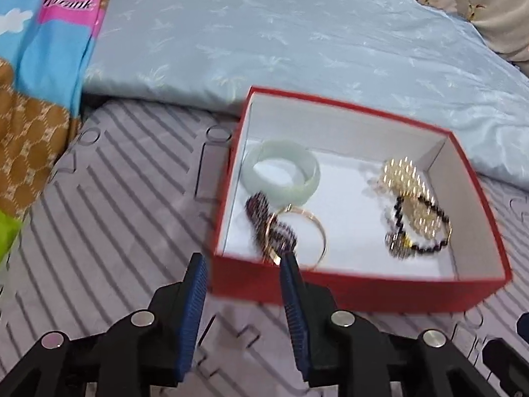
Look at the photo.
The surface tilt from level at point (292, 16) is 1 deg.
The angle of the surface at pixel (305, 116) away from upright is 3 deg.
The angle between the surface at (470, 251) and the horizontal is 88 deg.
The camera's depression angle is 50 deg.
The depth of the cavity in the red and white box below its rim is 64 millimetres.
